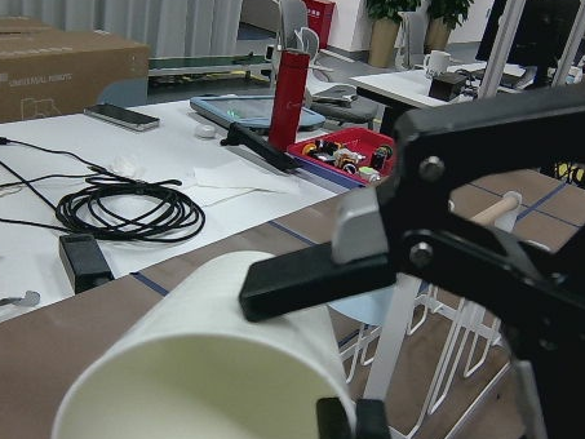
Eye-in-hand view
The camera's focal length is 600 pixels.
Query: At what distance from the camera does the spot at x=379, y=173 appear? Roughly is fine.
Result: The camera is separated from the spot at x=379, y=173 by 125 centimetres.
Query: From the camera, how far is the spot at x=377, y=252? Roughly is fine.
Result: The distance from the camera to the spot at x=377, y=252 is 13 centimetres.
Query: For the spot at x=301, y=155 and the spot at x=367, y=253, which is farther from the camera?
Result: Ranking the spot at x=301, y=155 and the spot at x=367, y=253 by depth, the farther comes out as the spot at x=301, y=155.
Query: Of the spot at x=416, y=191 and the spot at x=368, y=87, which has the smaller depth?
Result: In the depth comparison of the spot at x=416, y=191 and the spot at x=368, y=87, the closer one is the spot at x=416, y=191.
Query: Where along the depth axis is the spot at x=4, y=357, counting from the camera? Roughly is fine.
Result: The depth at the spot at x=4, y=357 is 54 centimetres.
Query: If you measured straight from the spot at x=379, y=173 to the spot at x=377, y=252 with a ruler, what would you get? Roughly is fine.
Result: Measured point to point, the spot at x=379, y=173 and the spot at x=377, y=252 are 113 centimetres apart.
